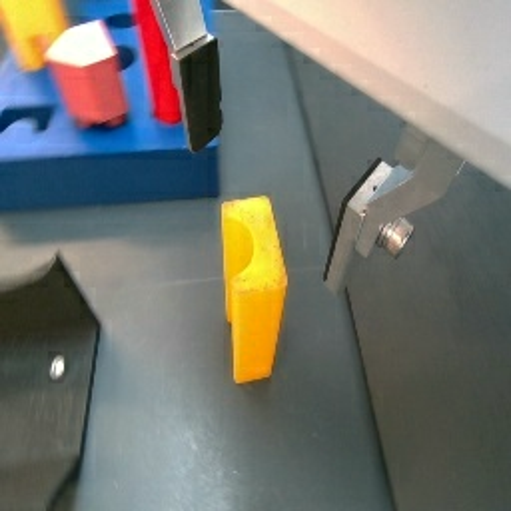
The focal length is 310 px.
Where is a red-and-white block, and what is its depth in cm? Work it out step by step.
Location: (84, 60)
Edges: (59, 91), (118, 66)
Span in pixels = √((118 - 59)² + (91 - 66)²) = 64 px
True span ≈ 5.4 cm
Distance from the camera = focal length · true span / span in pixels = 310 · 5.4 / 64 = 26.2 cm
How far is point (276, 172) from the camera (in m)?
0.339
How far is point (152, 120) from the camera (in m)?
0.294
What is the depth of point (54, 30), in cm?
30.9
